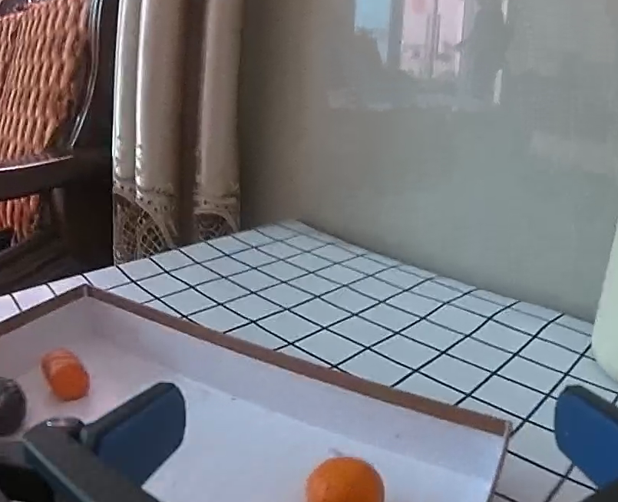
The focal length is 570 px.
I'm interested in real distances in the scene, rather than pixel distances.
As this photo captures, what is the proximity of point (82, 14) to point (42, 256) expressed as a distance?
408 mm

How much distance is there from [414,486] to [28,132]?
94.6 centimetres

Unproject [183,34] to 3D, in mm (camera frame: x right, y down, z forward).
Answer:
(-172, -286, 714)

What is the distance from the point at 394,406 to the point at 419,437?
23mm

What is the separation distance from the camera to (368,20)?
0.635m

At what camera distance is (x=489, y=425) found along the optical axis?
29.1 centimetres

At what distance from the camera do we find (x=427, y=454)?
12.29 inches

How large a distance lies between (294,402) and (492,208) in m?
0.325

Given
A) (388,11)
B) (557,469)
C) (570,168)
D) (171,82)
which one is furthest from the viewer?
(171,82)

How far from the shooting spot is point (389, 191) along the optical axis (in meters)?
0.659

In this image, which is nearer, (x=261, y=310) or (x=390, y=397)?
(x=390, y=397)

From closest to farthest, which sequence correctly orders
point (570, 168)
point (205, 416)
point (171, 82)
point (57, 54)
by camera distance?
point (205, 416) → point (570, 168) → point (171, 82) → point (57, 54)

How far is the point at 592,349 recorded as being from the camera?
45.0cm

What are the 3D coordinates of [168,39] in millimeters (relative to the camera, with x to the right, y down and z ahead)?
(-189, -276, 703)

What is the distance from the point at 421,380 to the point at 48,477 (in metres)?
0.364

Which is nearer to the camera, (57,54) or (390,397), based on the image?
(390,397)

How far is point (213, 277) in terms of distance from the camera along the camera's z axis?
22.70 inches

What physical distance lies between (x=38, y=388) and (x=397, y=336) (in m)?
0.290

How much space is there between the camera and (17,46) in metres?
1.143

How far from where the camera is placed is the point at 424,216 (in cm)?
63.1

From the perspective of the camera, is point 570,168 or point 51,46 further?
point 51,46

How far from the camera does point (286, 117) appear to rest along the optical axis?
756 mm

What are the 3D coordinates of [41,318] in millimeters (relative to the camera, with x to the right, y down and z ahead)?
(-202, 49, 394)
